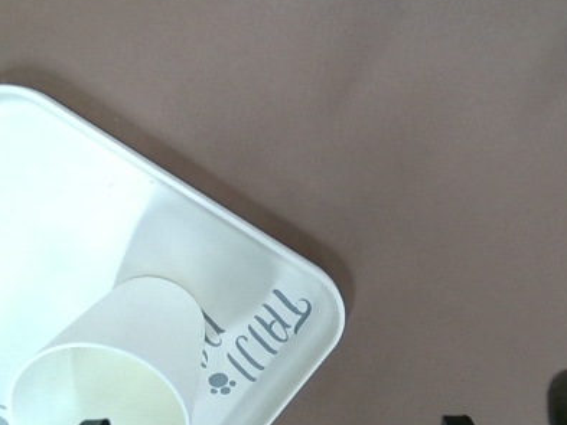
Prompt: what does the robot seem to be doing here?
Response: probably handling the white cup

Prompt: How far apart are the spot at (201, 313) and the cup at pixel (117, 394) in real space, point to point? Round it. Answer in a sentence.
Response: From the spot at (201, 313) to the cup at pixel (117, 394) it is 2 in.

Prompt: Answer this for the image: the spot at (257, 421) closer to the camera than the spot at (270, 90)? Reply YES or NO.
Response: NO

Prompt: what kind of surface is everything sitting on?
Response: it's a plain brownish surface with a few faint creases.

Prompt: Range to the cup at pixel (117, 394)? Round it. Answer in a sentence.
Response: In this image, the depth of the cup at pixel (117, 394) is roughly 11 in.

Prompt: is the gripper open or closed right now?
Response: looks open

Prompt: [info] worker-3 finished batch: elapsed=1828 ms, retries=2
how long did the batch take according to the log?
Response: the batch took 1828 ms.

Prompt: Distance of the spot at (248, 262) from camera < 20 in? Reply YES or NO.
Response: YES

